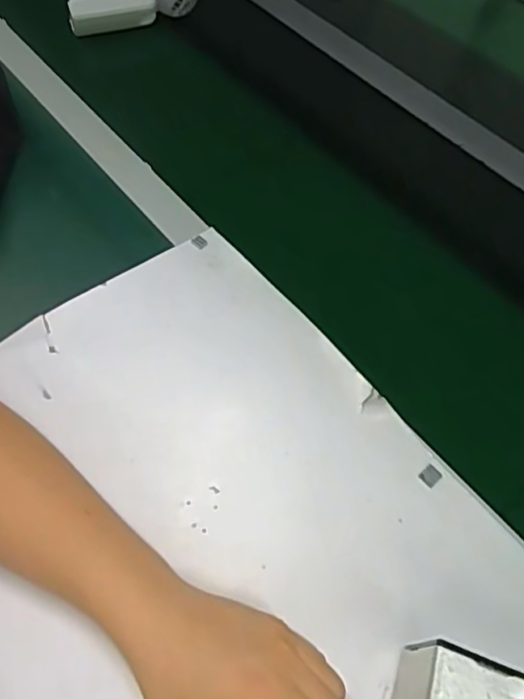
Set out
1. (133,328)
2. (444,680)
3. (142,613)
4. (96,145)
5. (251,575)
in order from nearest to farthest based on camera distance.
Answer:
(444,680), (142,613), (251,575), (133,328), (96,145)

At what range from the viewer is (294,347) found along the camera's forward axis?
47.2 centimetres

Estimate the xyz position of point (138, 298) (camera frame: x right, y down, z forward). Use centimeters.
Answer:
(-10.7, -4.5, 49.5)

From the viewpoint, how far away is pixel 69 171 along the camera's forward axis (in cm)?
56.6

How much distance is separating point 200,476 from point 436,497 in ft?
0.563

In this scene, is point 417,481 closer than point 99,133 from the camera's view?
Yes

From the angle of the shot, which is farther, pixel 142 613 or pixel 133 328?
pixel 133 328

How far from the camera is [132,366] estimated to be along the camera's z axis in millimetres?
468

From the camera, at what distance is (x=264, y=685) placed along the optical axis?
32.5cm

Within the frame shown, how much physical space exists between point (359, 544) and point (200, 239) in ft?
0.971

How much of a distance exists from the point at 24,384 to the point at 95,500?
0.127 meters

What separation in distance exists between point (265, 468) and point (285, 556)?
6.0cm

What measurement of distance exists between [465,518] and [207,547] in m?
0.184

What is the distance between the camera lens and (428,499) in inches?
17.15

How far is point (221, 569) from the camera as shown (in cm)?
40.2

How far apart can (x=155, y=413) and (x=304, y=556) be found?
149 millimetres

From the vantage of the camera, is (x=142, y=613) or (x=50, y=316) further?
(x=50, y=316)

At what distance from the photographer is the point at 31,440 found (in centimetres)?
39.9

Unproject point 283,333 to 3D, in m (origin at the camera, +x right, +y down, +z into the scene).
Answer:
(0.017, -0.014, 0.476)

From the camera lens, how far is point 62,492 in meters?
0.386

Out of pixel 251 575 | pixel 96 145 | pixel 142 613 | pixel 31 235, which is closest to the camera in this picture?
pixel 142 613

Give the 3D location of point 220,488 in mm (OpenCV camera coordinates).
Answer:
(-30, 97, 425)

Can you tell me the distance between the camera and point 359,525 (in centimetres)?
42.4
